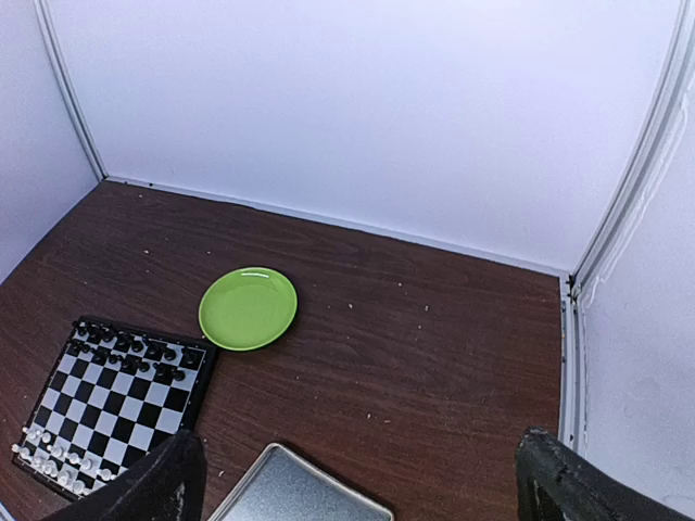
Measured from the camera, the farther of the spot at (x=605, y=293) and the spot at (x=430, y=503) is the spot at (x=605, y=293).
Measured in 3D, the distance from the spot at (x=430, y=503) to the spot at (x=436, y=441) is 8 cm.
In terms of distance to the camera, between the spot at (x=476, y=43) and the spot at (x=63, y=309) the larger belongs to the spot at (x=63, y=309).
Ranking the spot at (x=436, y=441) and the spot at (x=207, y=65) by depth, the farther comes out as the spot at (x=207, y=65).
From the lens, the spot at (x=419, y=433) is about 41 cm away.
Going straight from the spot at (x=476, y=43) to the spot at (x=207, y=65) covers 44 cm.
